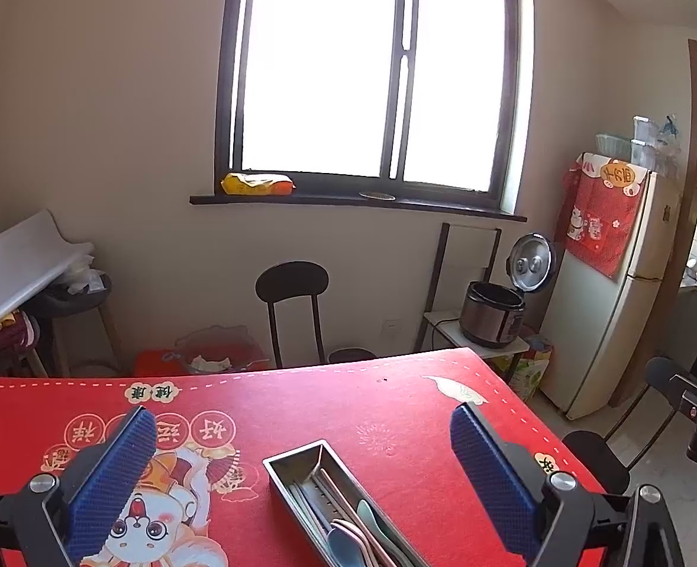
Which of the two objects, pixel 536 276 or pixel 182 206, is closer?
pixel 182 206

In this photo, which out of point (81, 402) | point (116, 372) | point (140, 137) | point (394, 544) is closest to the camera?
point (394, 544)

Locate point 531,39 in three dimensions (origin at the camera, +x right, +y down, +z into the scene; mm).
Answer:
(980, -1239, 1383)

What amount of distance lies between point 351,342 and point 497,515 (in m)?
1.58

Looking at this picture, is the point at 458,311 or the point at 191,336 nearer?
the point at 191,336

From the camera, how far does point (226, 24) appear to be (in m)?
0.99

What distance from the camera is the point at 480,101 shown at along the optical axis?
157.6 centimetres

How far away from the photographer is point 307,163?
4.602 feet

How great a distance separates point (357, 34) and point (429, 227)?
0.88 m

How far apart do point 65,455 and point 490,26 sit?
2213 millimetres

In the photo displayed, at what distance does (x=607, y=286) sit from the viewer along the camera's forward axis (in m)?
1.49

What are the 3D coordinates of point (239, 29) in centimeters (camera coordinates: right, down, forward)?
(-35.4, -92.6, 104.2)

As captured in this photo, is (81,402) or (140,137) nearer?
(81,402)

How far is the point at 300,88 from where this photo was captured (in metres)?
1.26

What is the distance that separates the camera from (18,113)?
2.520 feet

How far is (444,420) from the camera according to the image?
0.61m

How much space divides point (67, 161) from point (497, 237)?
1.88 m

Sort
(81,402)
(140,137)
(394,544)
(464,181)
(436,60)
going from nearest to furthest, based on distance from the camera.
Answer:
1. (394,544)
2. (81,402)
3. (140,137)
4. (436,60)
5. (464,181)

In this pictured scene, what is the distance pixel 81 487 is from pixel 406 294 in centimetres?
162.6

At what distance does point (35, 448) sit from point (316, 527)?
0.45 m

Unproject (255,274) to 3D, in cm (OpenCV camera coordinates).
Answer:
(-34.7, -3.5, 133.5)

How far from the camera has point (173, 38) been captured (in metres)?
0.92

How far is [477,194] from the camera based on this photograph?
1.77m
